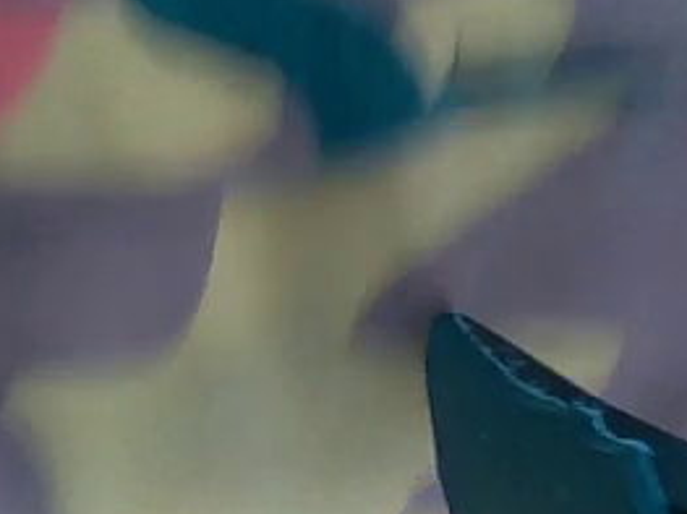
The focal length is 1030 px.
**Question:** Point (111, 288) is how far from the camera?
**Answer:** Roughly 5.9 in from the viewpoint.

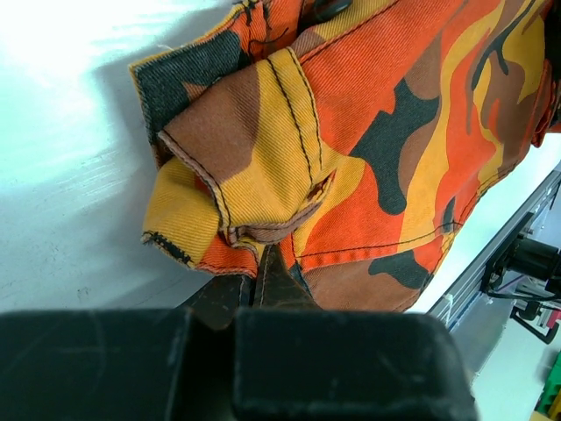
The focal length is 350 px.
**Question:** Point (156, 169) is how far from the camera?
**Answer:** Roughly 4.5 in from the viewpoint.

